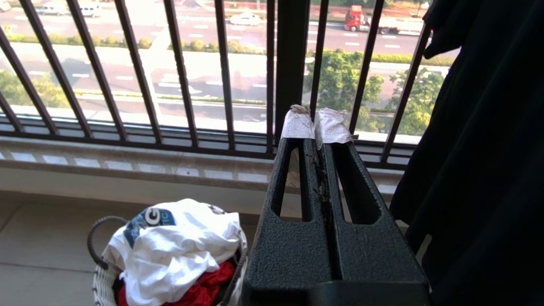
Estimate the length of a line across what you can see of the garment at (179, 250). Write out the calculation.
Real size ≈ 22.0 cm
Edge pixels: (165, 203), (191, 286)
Size in the image = √((191 - 165)² + (286 - 203)²) = 87 px
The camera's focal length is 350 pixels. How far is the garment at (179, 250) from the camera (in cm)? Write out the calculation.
Depth = focal length · real size / size in the image = 350 · 22.0 / 87 = 88.5 cm
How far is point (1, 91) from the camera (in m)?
1.164
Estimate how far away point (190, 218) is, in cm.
89.1
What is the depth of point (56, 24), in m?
0.960
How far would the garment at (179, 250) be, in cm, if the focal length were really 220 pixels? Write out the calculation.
Depth = focal length · real size / size in the image = 220 · 22.0 / 87 = 55.6 cm
